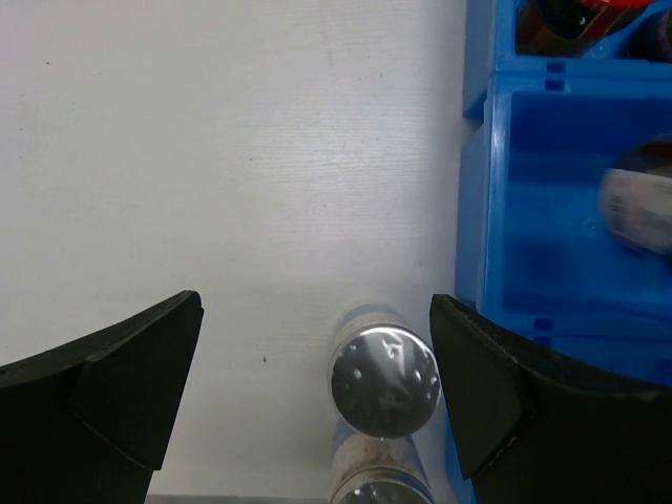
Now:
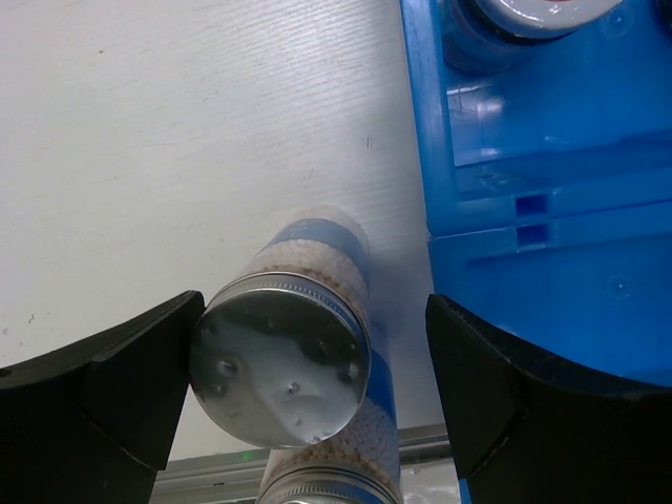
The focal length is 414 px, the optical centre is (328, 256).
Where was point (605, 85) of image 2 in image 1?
[582, 264]
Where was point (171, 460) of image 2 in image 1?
[183, 495]
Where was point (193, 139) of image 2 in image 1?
[296, 230]
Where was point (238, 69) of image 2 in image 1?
[343, 193]
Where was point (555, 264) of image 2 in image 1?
hidden
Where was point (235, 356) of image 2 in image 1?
[367, 372]
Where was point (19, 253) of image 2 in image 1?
[125, 280]
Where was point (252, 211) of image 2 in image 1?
[324, 292]
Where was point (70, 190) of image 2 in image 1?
[189, 243]
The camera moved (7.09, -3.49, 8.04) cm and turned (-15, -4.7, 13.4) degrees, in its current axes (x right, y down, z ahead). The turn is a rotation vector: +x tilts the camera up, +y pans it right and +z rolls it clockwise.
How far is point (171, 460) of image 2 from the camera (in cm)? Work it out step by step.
In image 1: (183, 495)
Lens distortion: small
With the camera's turn undone = (183, 495) rotated by (15, 4.7, -13.4) degrees = (273, 384)
Disparity in x = 273 − 171 = 102 px
Pixels from centre = 273 − 328 = -55 px
Depth = (focal length × move right − pixels from centre × move ahead) / disparity = (414 × 7.09 − (-55) × 8.04) / 102 = (2935.26 − (-442.2)) / 102 = 3377.46 / 102 = 33.1 cm
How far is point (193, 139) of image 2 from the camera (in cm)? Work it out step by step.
In image 1: (296, 230)
Lens distortion: small
With the camera's turn undone = (296, 230) rotated by (15, 4.7, -13.4) degrees = (311, 123)
Disparity in x = 311 − 193 = 118 px
Pixels from centre = 311 − 328 = -17 px
Depth = (focal length × move right − pixels from centre × move ahead) / disparity = (414 × 7.09 − (-17) × 8.04) / 118 = (2935.26 − (-136.68)) / 118 = 3071.94 / 118 = 26.0 cm
